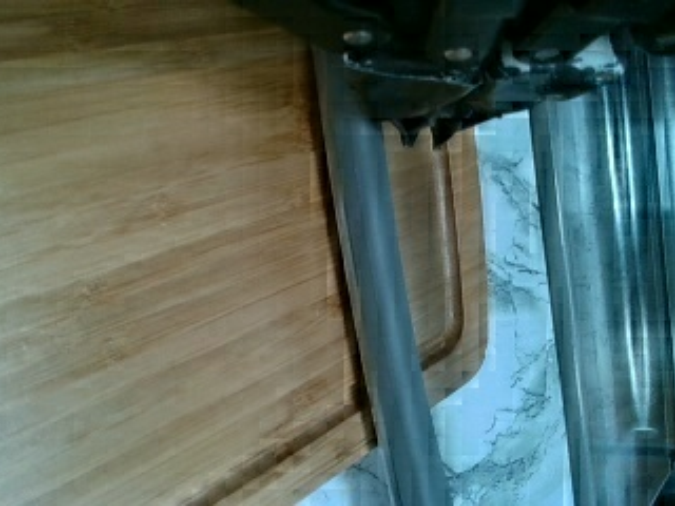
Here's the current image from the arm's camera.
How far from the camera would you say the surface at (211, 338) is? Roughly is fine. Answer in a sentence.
In camera coordinates, the surface at (211, 338) has a depth of 18cm.

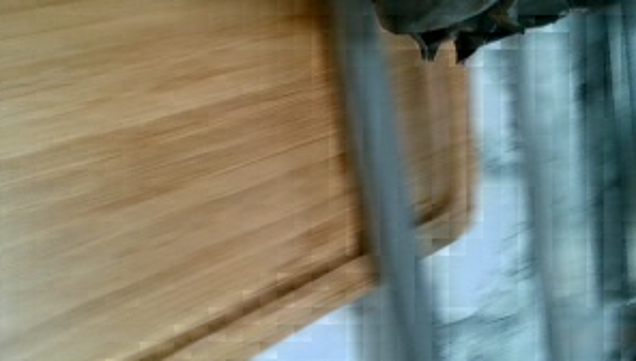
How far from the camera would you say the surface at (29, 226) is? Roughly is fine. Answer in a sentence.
In camera coordinates, the surface at (29, 226) has a depth of 18cm.

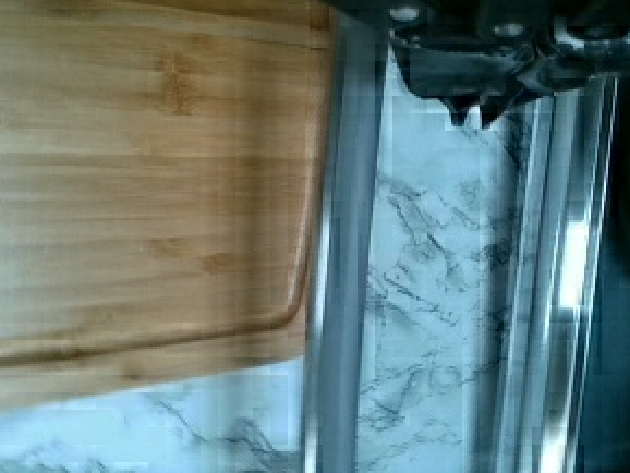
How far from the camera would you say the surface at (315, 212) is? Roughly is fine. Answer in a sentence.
In camera coordinates, the surface at (315, 212) has a depth of 28cm.

